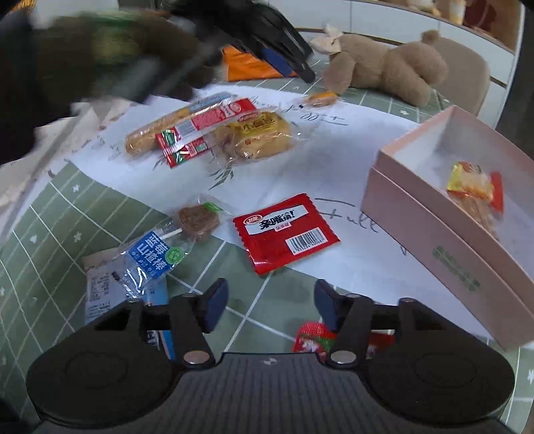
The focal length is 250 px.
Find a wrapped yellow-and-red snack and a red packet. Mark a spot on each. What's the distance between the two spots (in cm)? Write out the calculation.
Wrapped yellow-and-red snack: at (474, 187), depth ≈ 20.1 cm
Red packet: at (287, 230), depth ≈ 19.9 cm
Offset in the image plane ≈ 21.4 cm
Depth offset = 20.1 - 19.9 = 0.2 cm
Total distance = √(offset in the image plane² + depth offset²) = √(21.4² + 0.2²) = 21.4 cm
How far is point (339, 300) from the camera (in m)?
0.096
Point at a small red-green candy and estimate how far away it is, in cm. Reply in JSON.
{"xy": [313, 337], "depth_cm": 14.6}
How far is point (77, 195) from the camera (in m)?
0.267
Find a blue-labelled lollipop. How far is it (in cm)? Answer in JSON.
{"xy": [167, 247], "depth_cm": 18.0}
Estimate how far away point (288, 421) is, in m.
0.037
